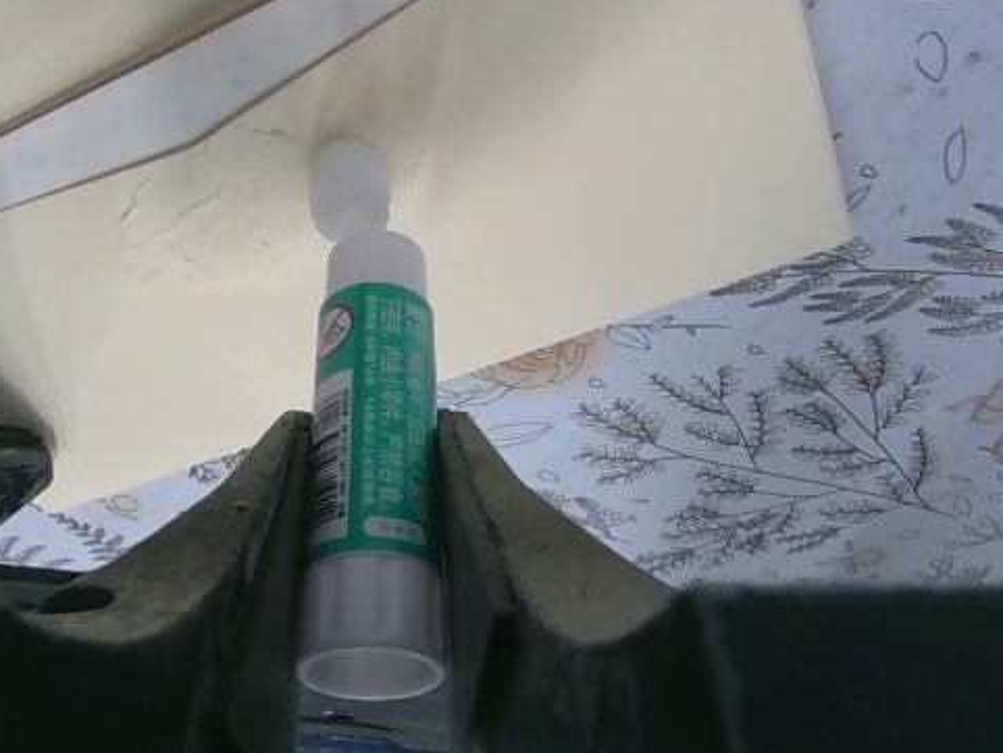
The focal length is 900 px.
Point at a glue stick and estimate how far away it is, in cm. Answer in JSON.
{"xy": [373, 583], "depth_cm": 11.3}
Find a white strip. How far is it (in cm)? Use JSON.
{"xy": [171, 102], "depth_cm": 17.2}
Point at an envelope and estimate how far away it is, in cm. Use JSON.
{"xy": [581, 98], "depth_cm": 17.0}
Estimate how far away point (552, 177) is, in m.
0.182
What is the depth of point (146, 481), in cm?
24.9
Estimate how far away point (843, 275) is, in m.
0.197
